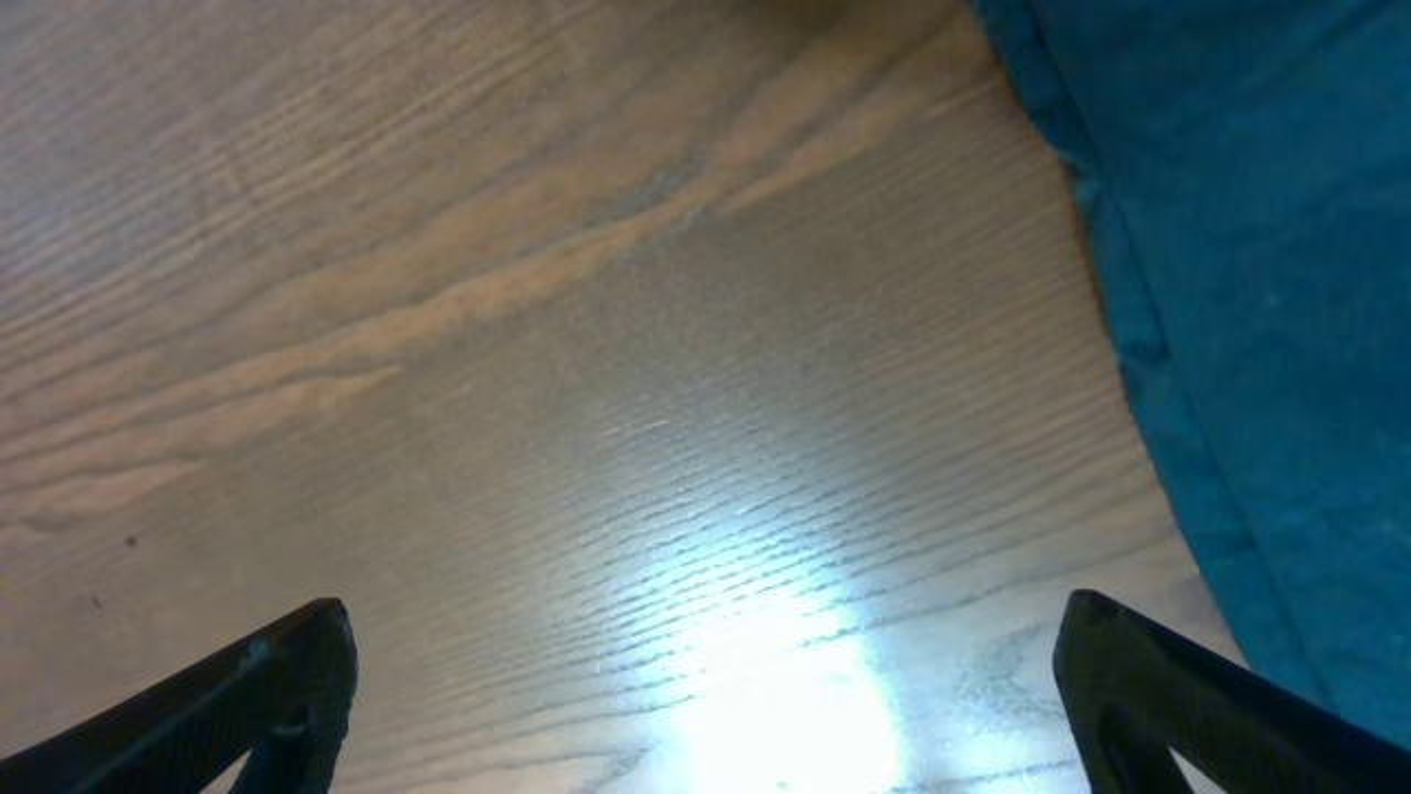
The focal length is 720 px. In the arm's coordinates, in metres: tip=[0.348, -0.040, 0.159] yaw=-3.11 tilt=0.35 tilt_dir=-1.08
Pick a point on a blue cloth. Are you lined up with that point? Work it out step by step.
Blue cloth: pixel (1218, 106)
Spot straight below the gripper: (777, 436)
Error right in the image ≈ 0.131 m
Error up in the image ≈ 0.108 m
Image right, in the arm's axes = (cos(yaw), sin(yaw)) = (cos(-3.11), sin(-3.11)) = (-1.000, -0.032)
Image up, in the arm's axes = (-sin(yaw), cos(yaw)) = (0.032, -1.000)
Move = error right × image right + error up × image up = 0.131 × (-1.000, -0.032) + 0.108 × (0.032, -1.000) = (-0.128, -0.112) m
New position = tip + move = (0.348, -0.040) + (-0.128, -0.112) = (0.220, -0.152) m
Distance to move = √((-0.128)² + (-0.112)²) = 0.170 m
Lined up (within 0.02 m)? 0.170 ≥ 0.02, so no
